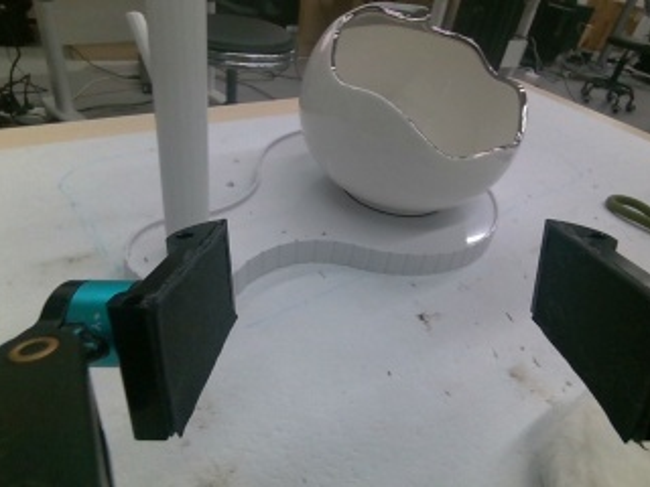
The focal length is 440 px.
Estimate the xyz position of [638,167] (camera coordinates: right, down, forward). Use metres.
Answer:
(0.337, -0.082, 0.455)

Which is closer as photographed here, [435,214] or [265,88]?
[435,214]

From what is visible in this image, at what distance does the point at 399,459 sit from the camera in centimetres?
16.5

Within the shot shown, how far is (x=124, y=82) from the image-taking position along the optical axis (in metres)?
2.085

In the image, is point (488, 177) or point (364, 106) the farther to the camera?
point (488, 177)

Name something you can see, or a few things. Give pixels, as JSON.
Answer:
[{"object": "white egg-shaped ceramic bowl", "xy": [417, 112]}]

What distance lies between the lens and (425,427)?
0.177m

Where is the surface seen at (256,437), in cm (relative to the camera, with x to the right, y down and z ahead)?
(-2.5, 7.2, 16.4)

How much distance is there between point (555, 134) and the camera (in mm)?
494

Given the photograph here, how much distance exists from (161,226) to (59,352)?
7.13 inches

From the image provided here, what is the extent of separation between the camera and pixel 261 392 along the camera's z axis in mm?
180

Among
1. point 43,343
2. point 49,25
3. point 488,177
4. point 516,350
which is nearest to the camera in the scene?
point 43,343

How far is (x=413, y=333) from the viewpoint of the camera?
0.711ft

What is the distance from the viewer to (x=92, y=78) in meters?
2.067

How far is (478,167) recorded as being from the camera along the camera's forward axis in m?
0.233

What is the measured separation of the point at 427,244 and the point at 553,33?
12.885ft

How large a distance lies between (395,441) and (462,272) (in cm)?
12.3

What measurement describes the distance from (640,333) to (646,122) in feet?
12.139
